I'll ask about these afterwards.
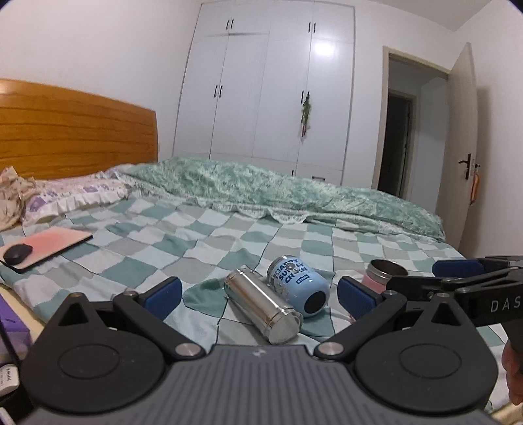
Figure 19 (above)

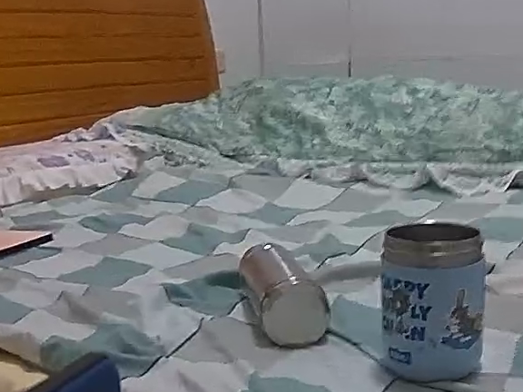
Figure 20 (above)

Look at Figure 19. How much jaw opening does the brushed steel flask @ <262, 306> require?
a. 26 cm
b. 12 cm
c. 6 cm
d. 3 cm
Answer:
c. 6 cm
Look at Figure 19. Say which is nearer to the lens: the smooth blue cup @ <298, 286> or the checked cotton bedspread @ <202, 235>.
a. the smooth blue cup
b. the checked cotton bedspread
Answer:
a. the smooth blue cup
